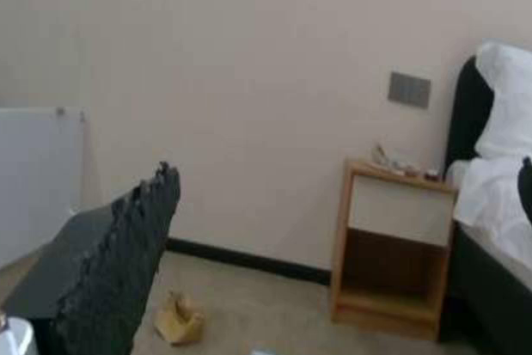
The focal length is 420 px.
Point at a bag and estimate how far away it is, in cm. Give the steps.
Pixel: (178, 319)
Opposite edges: (161, 305), (197, 341)
Apparent span = √((197 − 161)² + (341 − 305)²) = 51 px
Physical span ≈ 14.5 cm
Depth = focal length × physical span ÷ apparent span = 420 × 14.5 ÷ 51 = 119.4 cm
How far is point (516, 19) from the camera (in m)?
1.701
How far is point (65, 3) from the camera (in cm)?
167.7
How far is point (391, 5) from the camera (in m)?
1.702
